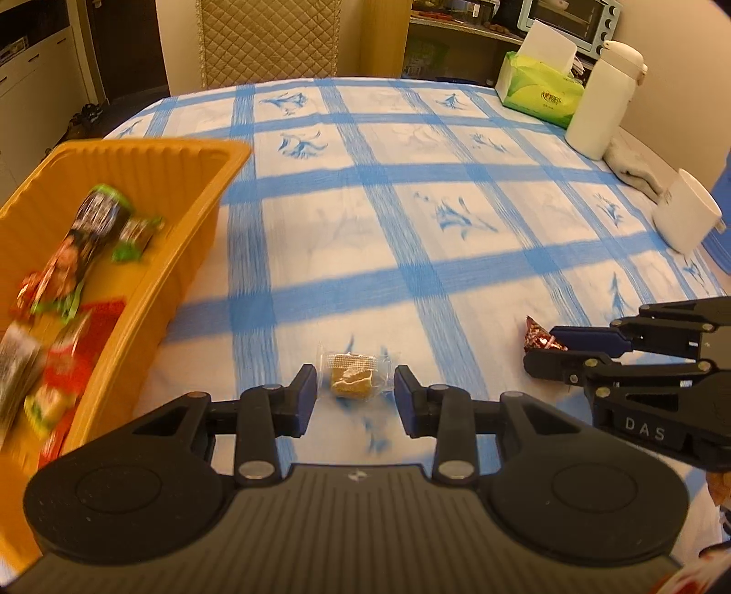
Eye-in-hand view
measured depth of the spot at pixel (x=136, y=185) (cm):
21.0
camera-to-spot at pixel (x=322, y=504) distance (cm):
5.1
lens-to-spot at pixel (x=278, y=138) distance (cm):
31.3
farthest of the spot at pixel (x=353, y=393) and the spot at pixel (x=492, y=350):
spot at pixel (x=492, y=350)
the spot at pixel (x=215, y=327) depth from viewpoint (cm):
18.8
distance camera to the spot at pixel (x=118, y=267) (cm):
20.5
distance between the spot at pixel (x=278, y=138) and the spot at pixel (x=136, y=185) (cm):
15.4
